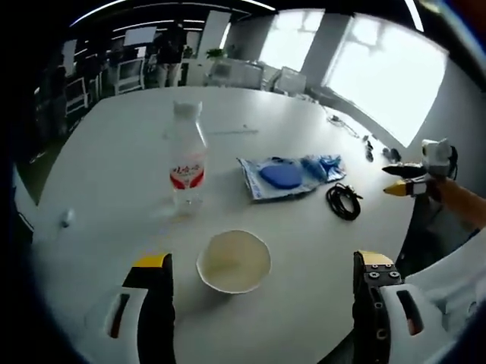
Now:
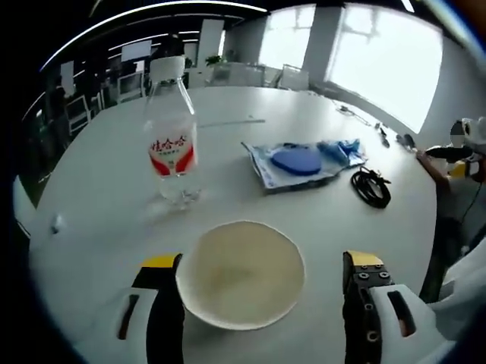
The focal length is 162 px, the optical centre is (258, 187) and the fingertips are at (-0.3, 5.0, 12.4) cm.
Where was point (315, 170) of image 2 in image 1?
[296, 184]
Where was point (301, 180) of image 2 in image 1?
[283, 194]
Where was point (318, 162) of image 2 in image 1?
[299, 178]
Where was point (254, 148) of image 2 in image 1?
[246, 161]
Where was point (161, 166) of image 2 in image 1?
[178, 183]
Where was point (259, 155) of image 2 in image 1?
[250, 169]
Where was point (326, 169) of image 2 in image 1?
[305, 184]
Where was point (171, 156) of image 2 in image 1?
[187, 177]
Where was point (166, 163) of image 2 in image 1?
[183, 181]
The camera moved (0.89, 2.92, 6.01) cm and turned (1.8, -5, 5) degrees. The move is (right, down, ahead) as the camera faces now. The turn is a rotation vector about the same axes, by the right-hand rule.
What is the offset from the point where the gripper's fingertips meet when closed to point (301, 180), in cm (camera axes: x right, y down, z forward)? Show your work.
Same point in image 1: (283, 194)
Lens distortion: small
Corrected for the turn = (283, 194) rotated by (-1.8, 5, -5) degrees = (299, 196)
Parallax in y = 196 - 180 = 16 px
Pixels from centre = 196 - 187 = 9 px
Depth = (focal length × move down - pixels from centre × move ahead) / parallax = (162 × 2.92 - 9 × 6.01) / 16 = (473.04 - 54.09) / 16 = 418.95 / 16 = 26.2 cm
Right of the camera ≈ 7.2 cm
Down from the camera ≈ -1.0 cm
Offset = (right, down, depth) - fingertips = (7.2, -1.0, 26.2) - (-0.3, 5.0, 12.4) = (7.5, -6.0, 13.8) cm
Between the fingers? no
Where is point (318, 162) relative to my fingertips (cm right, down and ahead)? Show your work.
Same point in image 1: (299, 178)
Lens distortion: small
Corrected for the turn = (299, 178) rotated by (-1.8, 5, -5) degrees = (314, 179)
Parallax in y = 179 - 162 = 17 px
Pixels from centre = 179 - 187 = -8 px
Depth = (focal length × move down - pixels from centre × move ahead) / parallax = (162 × 2.92 - (-8) × 6.01) / 17 = (473.04 - (-48.08)) / 17 = 521.12 / 17 = 30.7 cm
Right of the camera ≈ 12.0 cm
Down from the camera ≈ -4.9 cm
Offset = (right, down, depth) - fingertips = (12.0, -4.9, 30.7) - (-0.3, 5.0, 12.4) = (12.3, -9.9, 18.3) cm
Between the fingers? no
